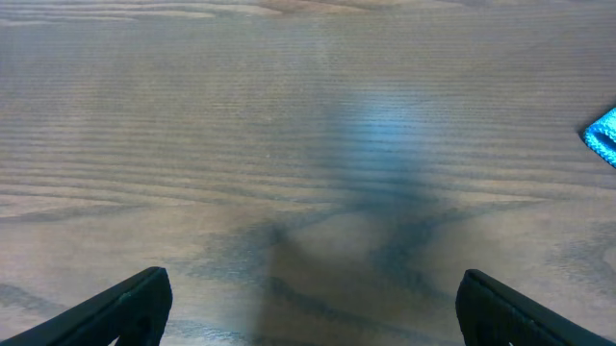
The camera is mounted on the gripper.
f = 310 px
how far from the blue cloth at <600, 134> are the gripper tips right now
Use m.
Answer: 0.228 m.
